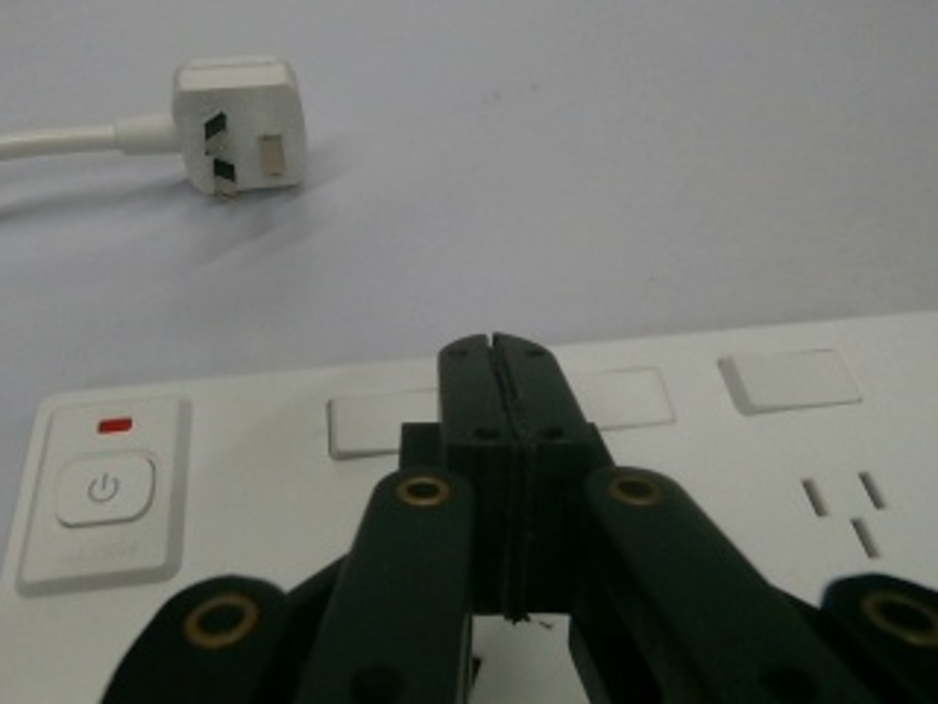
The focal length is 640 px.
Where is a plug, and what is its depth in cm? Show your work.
Location: (238, 118)
Edge pixels: (235, 60), (243, 189)
Apparent size = √((243 − 235)² + (189 − 60)²) = 129 px
Actual size ≈ 3.6 cm
Depth = focal length × actual size / apparent size = 640 × 3.6 / 129 = 17.9 cm
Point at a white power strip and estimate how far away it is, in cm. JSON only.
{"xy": [833, 432], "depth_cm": 13.7}
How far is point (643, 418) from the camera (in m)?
0.137
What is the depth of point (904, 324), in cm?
15.3
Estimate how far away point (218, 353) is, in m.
0.172
